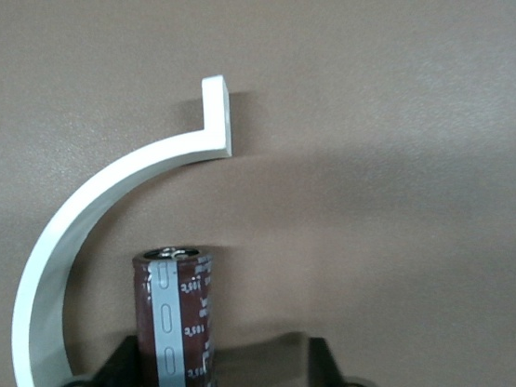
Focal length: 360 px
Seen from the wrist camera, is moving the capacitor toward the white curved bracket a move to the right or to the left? Left
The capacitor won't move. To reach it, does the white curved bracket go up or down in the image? Up
